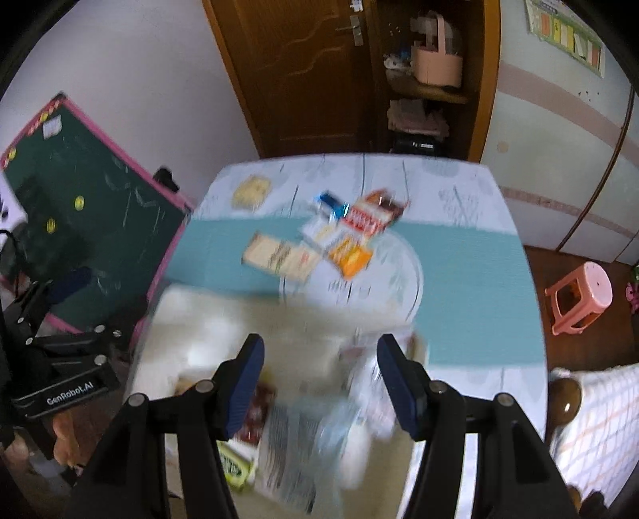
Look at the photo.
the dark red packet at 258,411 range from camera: 22.8 centimetres
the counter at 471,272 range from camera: 31.2 centimetres
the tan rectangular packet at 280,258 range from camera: 36.5 centimetres
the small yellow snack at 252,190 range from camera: 44.9 centimetres
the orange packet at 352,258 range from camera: 33.7 centimetres
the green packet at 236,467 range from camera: 21.1 centimetres
